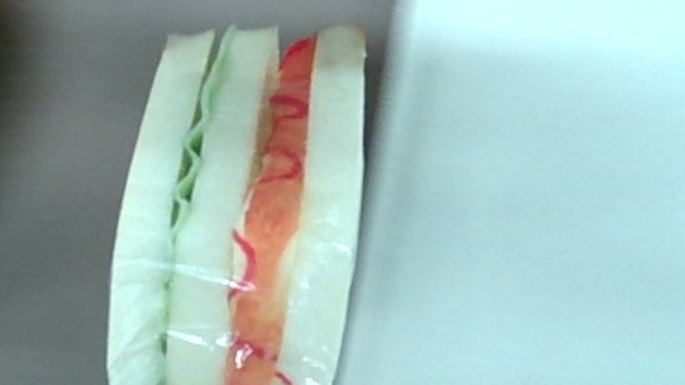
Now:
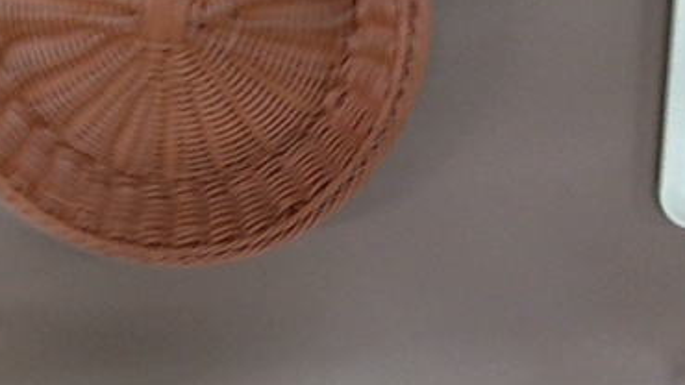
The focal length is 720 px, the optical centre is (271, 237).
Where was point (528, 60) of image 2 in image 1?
hidden
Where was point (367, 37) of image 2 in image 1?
out of view
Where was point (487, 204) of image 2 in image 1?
hidden
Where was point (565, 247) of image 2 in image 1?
out of view
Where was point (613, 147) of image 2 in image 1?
hidden
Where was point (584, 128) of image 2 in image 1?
hidden
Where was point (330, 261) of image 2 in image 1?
out of view
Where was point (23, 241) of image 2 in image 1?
out of view
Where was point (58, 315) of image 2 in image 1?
out of view
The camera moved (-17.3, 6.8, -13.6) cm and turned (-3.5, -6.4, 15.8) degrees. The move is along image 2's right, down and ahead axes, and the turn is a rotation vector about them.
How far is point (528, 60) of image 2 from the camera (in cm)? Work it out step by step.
Match in image 1: hidden, so can't triangulate
Estimated depth ≈ 44.6 cm
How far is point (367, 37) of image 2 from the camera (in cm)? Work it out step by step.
Match in image 1: out of view, so can't triangulate
Estimated depth ≈ 41.8 cm
